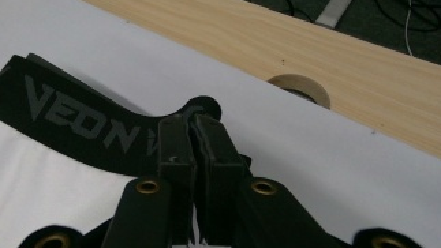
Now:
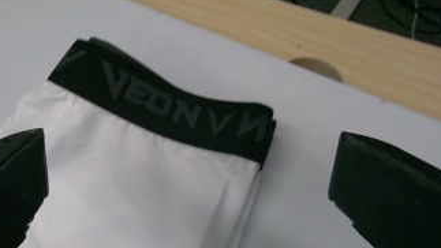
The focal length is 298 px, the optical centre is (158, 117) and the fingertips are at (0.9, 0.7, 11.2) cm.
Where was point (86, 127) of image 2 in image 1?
[1, 155]
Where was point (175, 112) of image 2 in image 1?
[108, 134]
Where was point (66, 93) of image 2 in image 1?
out of view
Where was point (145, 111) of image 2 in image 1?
[70, 133]
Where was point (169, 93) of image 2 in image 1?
[103, 111]
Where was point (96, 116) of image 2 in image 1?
[12, 142]
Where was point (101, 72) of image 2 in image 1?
[22, 89]
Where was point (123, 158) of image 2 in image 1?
[37, 191]
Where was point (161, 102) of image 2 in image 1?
[91, 123]
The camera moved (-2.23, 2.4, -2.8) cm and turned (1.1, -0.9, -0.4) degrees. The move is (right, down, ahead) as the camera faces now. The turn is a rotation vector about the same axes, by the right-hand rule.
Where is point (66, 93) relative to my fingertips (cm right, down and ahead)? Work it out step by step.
Match in image 1: out of view, so can't triangulate
Estimated depth: about 19.2 cm
Right of the camera = (x - centre x) * depth / focal length = (66 - 158) * 19.2 / 298 = -5.9 cm
Down from the camera = (y - centre y) * depth / focal length = (93 - 117) * 19.2 / 298 = -1.5 cm
Offset = (right, down, depth) - fingertips = (-5.9, -1.5, 19.2) - (0.9, 0.7, 11.2) = (-6.8, -2.2, 8.0) cm
Would the fingertips close on that exact spot? no
